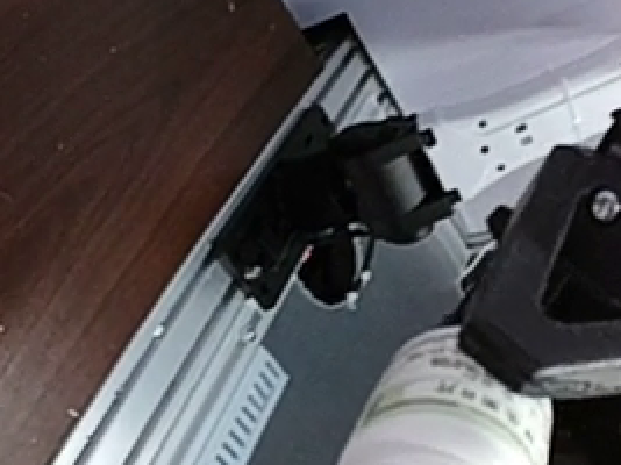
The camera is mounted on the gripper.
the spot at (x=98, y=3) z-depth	52.9 cm
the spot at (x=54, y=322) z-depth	45.7 cm
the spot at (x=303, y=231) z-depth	62.4 cm
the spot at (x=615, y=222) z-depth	16.0 cm
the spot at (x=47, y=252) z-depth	46.4 cm
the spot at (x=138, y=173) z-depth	53.3 cm
